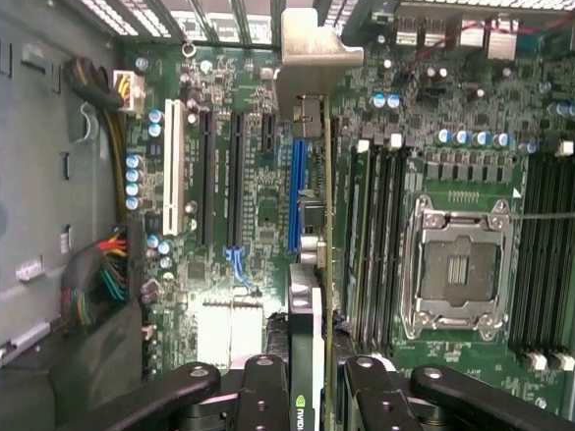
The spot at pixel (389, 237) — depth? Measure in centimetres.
26.6 centimetres
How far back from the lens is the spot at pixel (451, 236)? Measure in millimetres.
264 millimetres
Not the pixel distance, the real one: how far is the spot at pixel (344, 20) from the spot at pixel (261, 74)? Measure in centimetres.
7.2 centimetres
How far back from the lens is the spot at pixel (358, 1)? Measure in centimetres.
17.5 centimetres
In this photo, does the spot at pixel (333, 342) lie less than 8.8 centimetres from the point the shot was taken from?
No
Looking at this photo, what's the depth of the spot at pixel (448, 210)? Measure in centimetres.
26.5 centimetres
